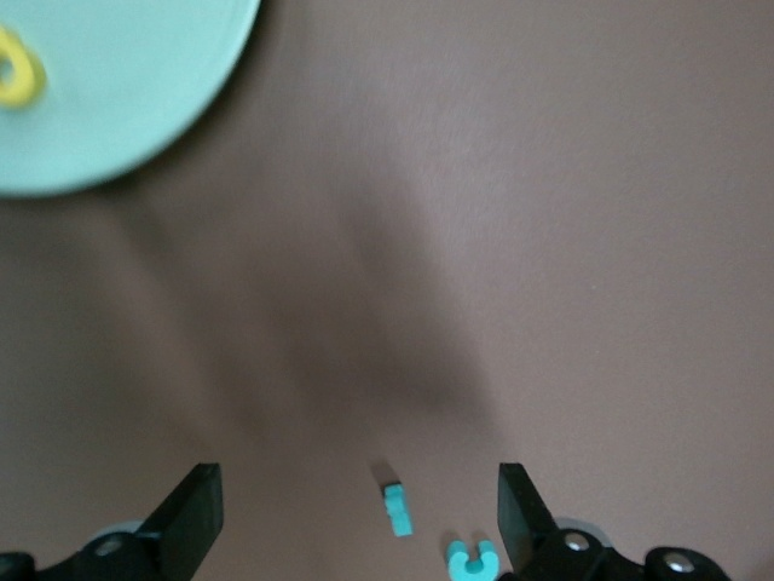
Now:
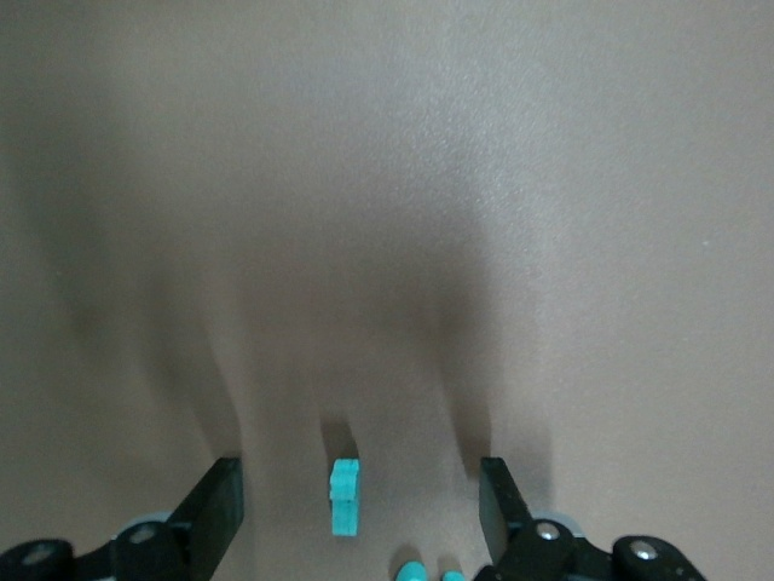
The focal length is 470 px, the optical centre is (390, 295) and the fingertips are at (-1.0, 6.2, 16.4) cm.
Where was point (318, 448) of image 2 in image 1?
[371, 483]
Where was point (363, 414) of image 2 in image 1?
[396, 454]
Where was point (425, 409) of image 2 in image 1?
[441, 439]
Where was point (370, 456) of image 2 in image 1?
[408, 480]
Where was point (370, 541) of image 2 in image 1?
[422, 534]
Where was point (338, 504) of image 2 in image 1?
[394, 516]
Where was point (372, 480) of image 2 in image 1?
[413, 495]
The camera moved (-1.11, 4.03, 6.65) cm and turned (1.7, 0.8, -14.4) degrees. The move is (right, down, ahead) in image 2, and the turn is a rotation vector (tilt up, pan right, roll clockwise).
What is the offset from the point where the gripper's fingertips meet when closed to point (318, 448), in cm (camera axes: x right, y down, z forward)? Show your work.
Same point in image 1: (371, 483)
Lens distortion: small
Without the rotation = (371, 483) rotated by (-1.7, -0.8, 14.4) degrees = (316, 488)
Shift in y = 488 - 448 = 40 px
Pixels from centre = 488 - 295 = 193 px
Depth = (focal length * move down - pixels from centre * move ahead) / shift = (470 * 4.03 - 193 * 6.65) / 40 = (1894.1 - 1283.45) / 40 = 610.65 / 40 = 15.3 cm
Right of the camera = (x - centre x) * depth / focal length = (318 - 390) * 15.3 / 470 = -2.3 cm
Down from the camera = (y - centre y) * depth / focal length = (448 - 295) * 15.3 / 470 = 5.0 cm
Offset = (right, down, depth) - fingertips = (-2.3, 5.0, 15.3) - (-1.0, 6.2, 16.4) = (-1.3, -1.2, -1.1) cm
Between the fingers? maybe
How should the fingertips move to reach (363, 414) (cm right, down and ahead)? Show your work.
Same point in image 1: (396, 454)
Lens distortion: small
Without the rotation = (396, 454) rotated by (-1.7, -0.8, 14.4) degrees = (348, 465)
Shift in y = 465 - 414 = 51 px
Pixels from centre = 465 - 295 = 170 px
Depth = (focal length * move down - pixels from centre * move ahead) / shift = (470 * 4.03 - 170 * 6.65) / 51 = (1894.1 - 1130.5) / 51 = 763.6 / 51 = 15.0 cm
Right of the camera = (x - centre x) * depth / focal length = (363 - 390) * 15.0 / 470 = -0.9 cm
Down from the camera = (y - centre y) * depth / focal length = (414 - 295) * 15.0 / 470 = 3.8 cm
Offset = (right, down, depth) - fingertips = (-0.9, 3.8, 15.0) - (-1.0, 6.2, 16.4) = (0.1, -2.4, -1.4) cm
Between the fingers? no
